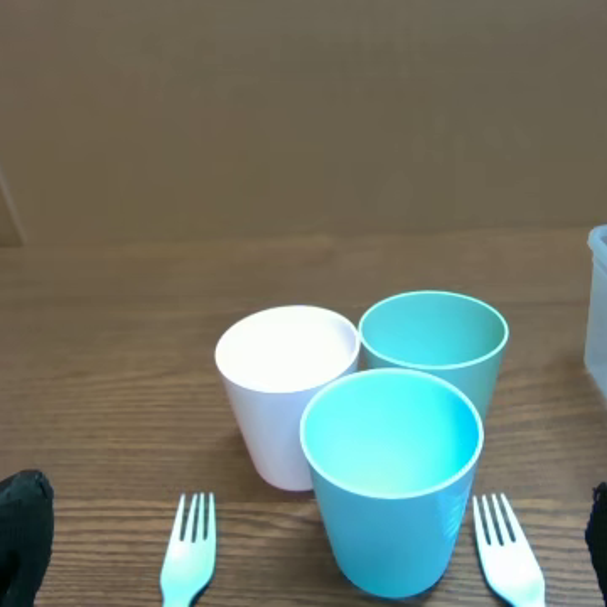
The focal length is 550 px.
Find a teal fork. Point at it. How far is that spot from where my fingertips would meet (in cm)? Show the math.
Where the fingertips would meet: at (320, 499), depth ≈ 9.5 cm
Teal fork: at (191, 550), depth ≈ 27.4 cm
Forward = object depth − fingertip depth = 27.4 − 9.5 = 17.9 cm
Right of the fingertips ≈ -6.7 cm
Down from the fingertips ≈ 8.9 cm
Distance = √(forward² + right² + down²) = √(17.9² + (-6.7)² + 8.9²) = 21.1 cm
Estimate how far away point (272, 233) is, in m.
0.63
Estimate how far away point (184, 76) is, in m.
0.54
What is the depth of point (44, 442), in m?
0.36
